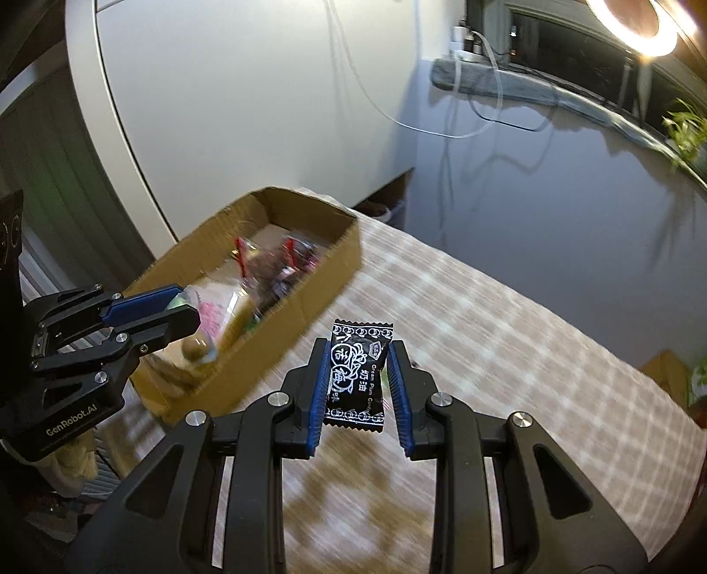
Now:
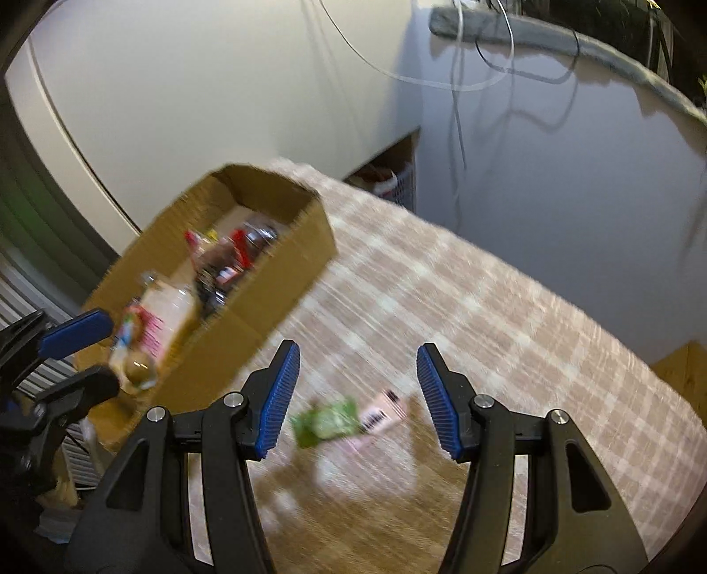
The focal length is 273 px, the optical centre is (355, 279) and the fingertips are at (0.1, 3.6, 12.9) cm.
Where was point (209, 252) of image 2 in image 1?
[260, 256]
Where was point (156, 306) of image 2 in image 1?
[215, 294]
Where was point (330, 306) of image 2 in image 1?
[359, 302]
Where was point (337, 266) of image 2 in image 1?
[363, 274]
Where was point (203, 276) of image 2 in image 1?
[252, 276]
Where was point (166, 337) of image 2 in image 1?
[225, 320]
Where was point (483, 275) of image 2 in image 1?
[472, 283]
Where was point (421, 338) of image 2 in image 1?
[431, 325]
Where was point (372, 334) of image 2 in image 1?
[395, 322]
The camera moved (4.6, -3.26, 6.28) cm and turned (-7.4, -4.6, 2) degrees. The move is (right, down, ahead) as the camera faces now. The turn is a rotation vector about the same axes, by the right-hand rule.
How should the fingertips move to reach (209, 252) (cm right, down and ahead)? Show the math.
Same point in image 1: (260, 256)
Lens distortion: too large to triangulate
Depth ≈ 19.9 cm
Right of the camera ≈ -11.9 cm
Down from the camera ≈ -2.2 cm
From the fingertips = (right, down, depth) - fingertips = (-11.9, -2.2, 19.9) - (0.1, 3.6, 12.9) = (-12.0, -5.8, 7.0) cm
Between the fingers? no
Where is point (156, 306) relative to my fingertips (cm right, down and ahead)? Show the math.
Same point in image 1: (215, 294)
Lens distortion: too large to triangulate
Depth ≈ 18.1 cm
Right of the camera ≈ -16.5 cm
Down from the camera ≈ 2.3 cm
From the fingertips = (right, down, depth) - fingertips = (-16.5, 2.3, 18.1) - (0.1, 3.6, 12.9) = (-16.6, -1.3, 5.2) cm
Between the fingers? no
